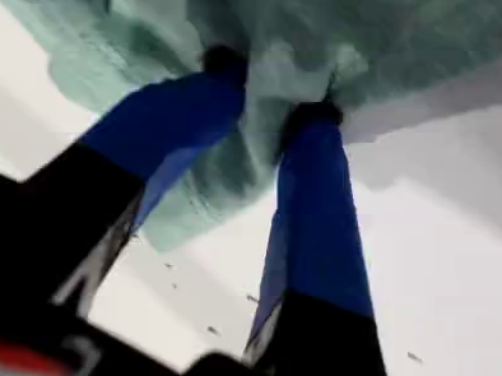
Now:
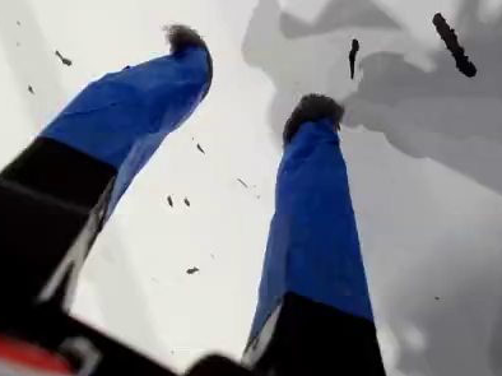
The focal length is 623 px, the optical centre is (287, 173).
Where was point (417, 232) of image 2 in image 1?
out of view
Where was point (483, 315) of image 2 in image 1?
out of view
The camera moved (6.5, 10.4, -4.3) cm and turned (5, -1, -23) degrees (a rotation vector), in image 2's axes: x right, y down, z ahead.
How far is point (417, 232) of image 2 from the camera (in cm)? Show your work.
Same point in image 1: out of view, so can't triangulate
Depth ~ 16.4 cm
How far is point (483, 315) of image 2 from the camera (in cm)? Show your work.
Same point in image 1: out of view, so can't triangulate
Depth ~ 16.0 cm
